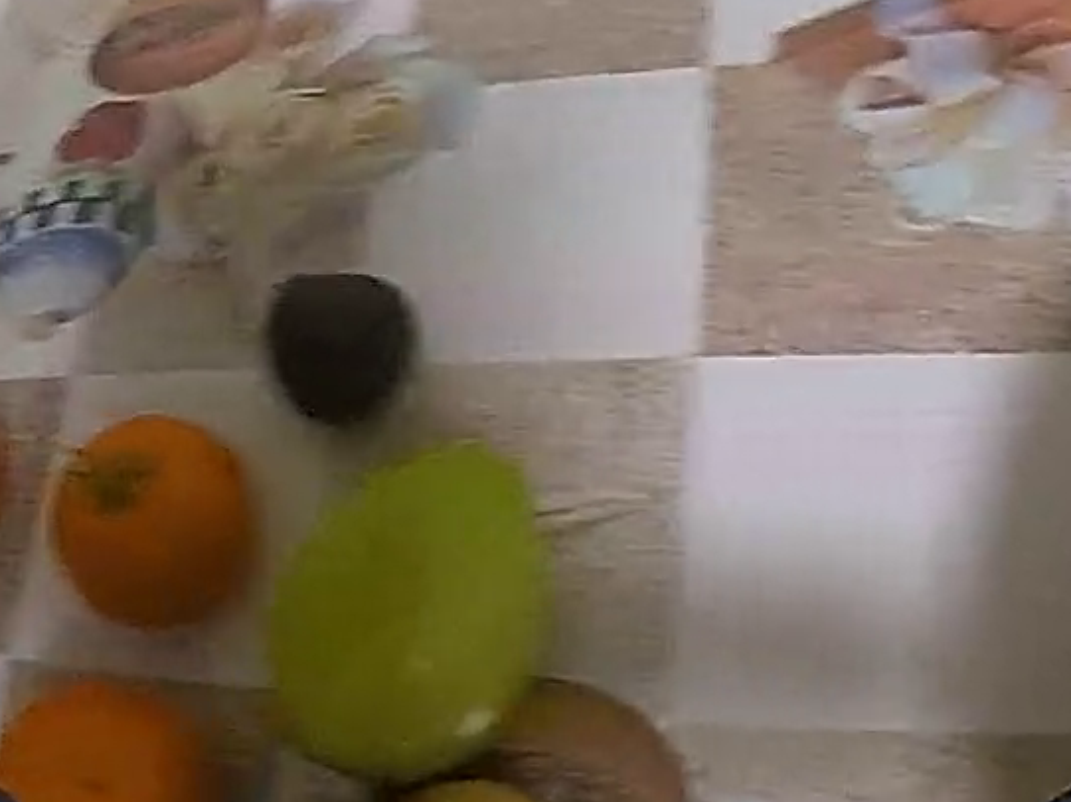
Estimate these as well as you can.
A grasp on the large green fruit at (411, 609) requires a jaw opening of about 40 mm.
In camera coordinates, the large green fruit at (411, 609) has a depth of 164 mm.
